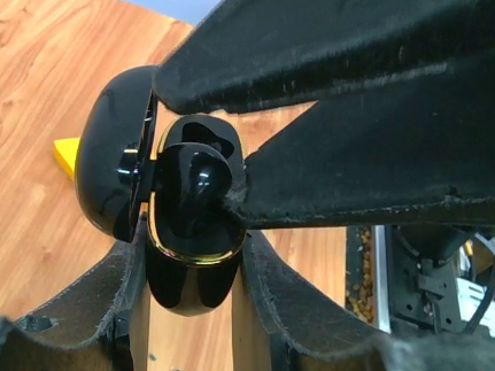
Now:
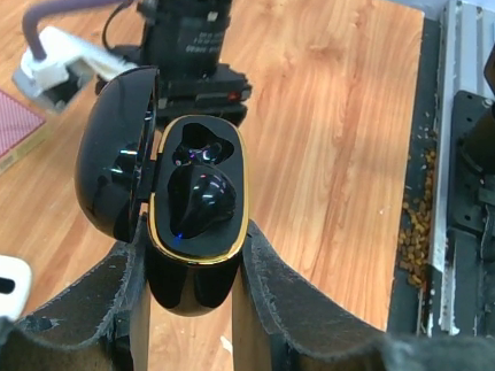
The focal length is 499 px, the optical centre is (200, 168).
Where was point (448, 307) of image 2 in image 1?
out of view
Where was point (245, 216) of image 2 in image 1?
moved
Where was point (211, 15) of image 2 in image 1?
moved
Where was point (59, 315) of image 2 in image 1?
on the gripper
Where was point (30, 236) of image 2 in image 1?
out of view
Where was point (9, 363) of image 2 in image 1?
on the gripper
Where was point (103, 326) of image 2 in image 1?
on the gripper
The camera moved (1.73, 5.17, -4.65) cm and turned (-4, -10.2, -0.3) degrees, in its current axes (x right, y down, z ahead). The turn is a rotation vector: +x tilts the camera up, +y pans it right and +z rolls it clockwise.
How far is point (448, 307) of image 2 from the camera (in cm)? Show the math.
In image 1: out of view, so can't triangulate
Depth: about 42.3 cm
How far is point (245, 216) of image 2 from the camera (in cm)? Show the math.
In image 1: it moved, so can't triangulate
Depth: about 11.3 cm
